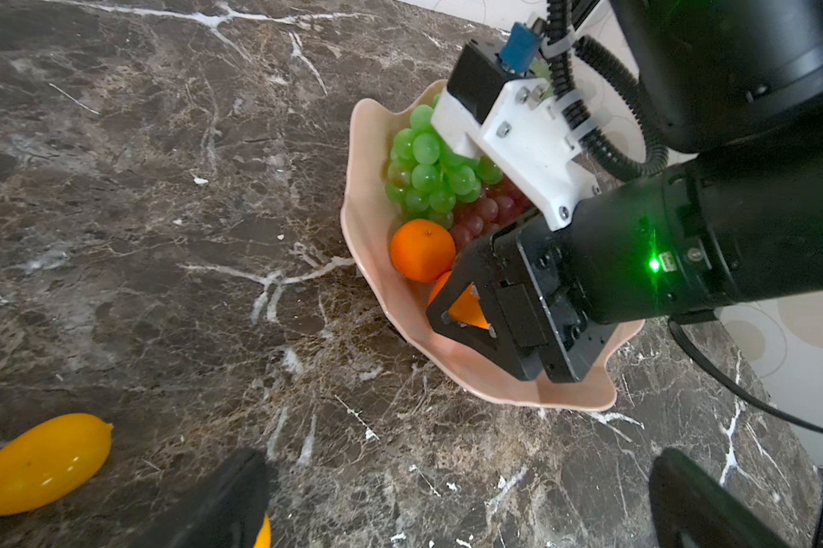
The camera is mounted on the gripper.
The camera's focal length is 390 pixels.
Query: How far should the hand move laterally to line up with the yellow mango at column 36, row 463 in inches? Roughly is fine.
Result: Left: 6 in.
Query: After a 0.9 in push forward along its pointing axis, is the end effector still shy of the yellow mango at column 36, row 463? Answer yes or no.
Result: Yes.
